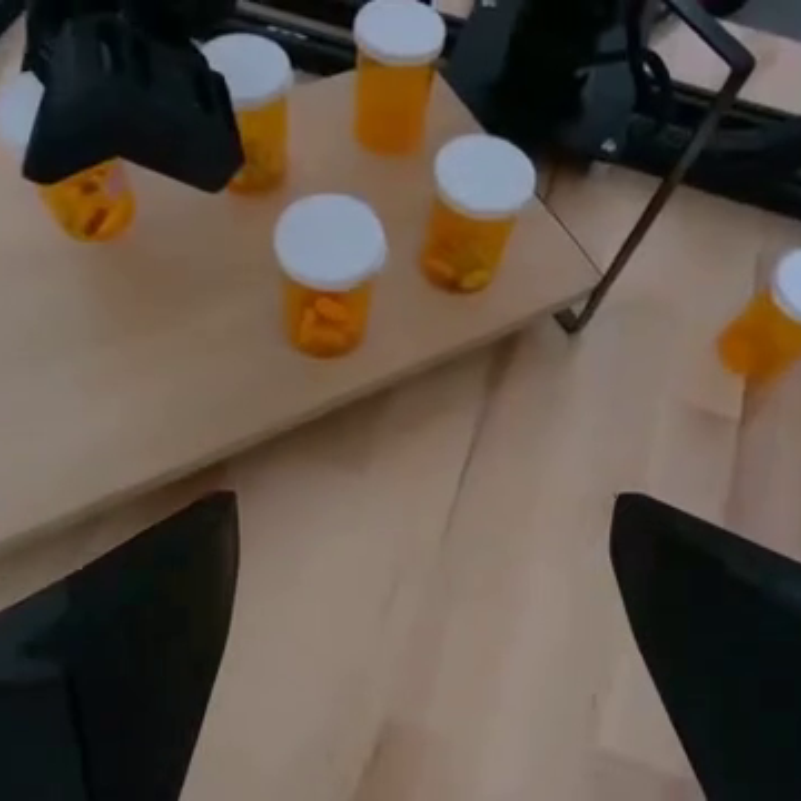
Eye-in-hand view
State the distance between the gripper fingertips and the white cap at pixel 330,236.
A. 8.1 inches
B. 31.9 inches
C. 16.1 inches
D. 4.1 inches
A.
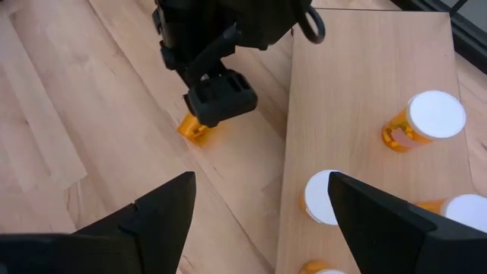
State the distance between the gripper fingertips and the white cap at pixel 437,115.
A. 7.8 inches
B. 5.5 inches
A.
